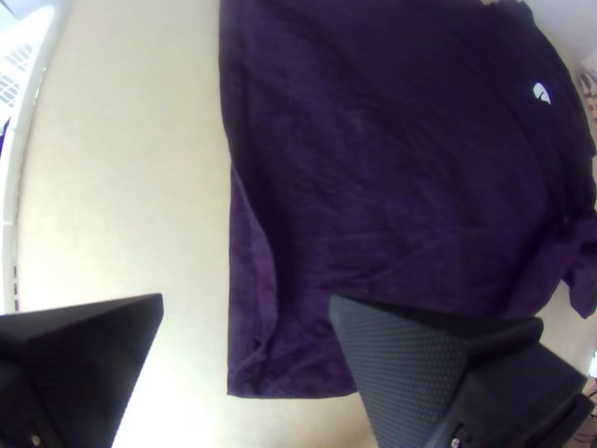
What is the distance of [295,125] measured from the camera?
0.731 feet

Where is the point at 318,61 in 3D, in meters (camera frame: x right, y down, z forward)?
(0.024, -0.146, 0.230)

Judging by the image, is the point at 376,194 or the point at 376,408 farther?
the point at 376,194

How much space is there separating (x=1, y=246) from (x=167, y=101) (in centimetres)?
23.1

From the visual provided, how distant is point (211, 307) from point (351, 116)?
0.632 feet

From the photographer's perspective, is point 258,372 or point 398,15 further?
point 398,15

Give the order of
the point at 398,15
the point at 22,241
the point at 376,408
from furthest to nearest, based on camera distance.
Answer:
the point at 398,15, the point at 22,241, the point at 376,408

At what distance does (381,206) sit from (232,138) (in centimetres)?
13.0

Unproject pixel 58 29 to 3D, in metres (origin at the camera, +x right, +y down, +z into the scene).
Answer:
(-0.301, -0.271, 0.210)

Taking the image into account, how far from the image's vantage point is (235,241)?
211 mm

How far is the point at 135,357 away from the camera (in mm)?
76

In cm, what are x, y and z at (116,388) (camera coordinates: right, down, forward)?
(-5.2, 5.1, 6.3)

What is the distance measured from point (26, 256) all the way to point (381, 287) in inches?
13.28

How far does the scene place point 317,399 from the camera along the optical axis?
21.0 cm

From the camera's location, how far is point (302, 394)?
0.664 feet

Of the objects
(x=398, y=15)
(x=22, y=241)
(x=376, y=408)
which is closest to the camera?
(x=376, y=408)

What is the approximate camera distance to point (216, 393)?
201mm

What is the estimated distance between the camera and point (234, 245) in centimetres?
21.1

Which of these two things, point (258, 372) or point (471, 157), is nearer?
point (258, 372)

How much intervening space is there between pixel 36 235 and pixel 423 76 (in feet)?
1.371

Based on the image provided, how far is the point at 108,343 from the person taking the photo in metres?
0.061

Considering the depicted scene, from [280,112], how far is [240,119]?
34mm

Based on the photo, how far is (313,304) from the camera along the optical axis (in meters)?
0.210
